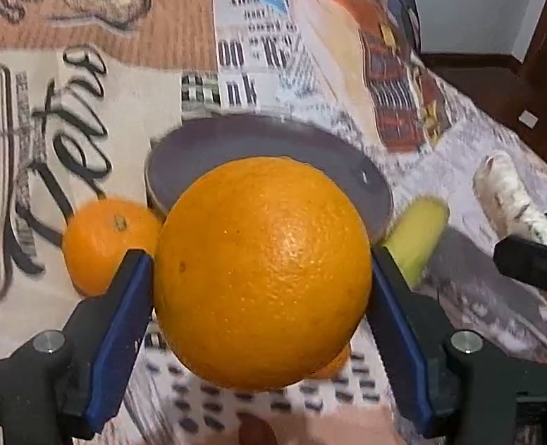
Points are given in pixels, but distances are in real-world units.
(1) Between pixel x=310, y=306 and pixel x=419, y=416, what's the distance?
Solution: 3.5 centimeters
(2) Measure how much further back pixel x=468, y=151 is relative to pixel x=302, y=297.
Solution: 32.8 centimeters
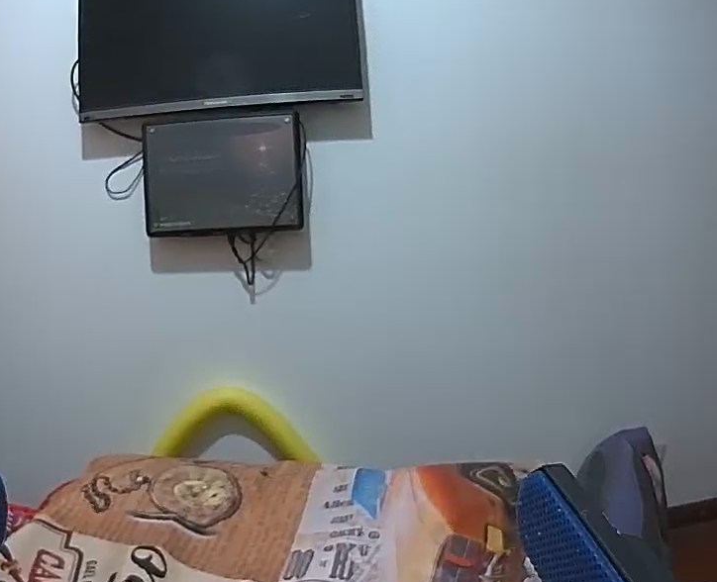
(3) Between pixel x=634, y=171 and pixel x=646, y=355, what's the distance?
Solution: 51.4 centimeters
